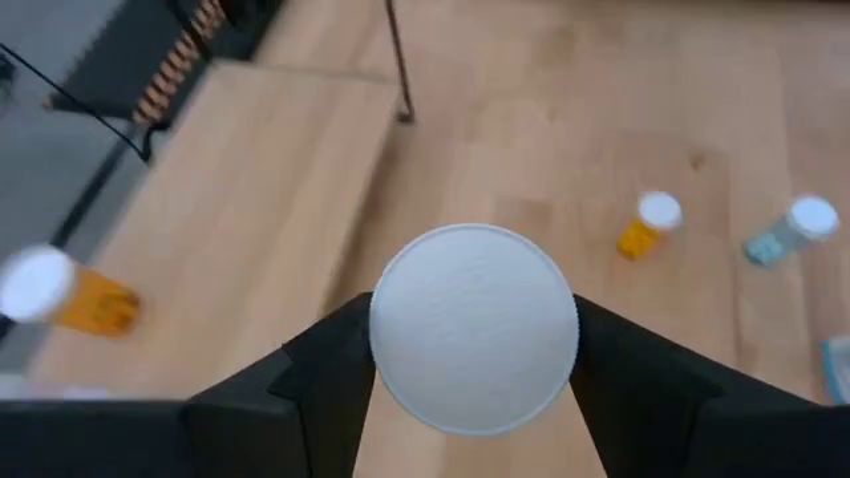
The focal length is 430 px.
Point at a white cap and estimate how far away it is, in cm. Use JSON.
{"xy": [473, 316], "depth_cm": 8.7}
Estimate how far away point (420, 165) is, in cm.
39.5
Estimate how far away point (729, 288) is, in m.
0.318
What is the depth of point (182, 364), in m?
0.291
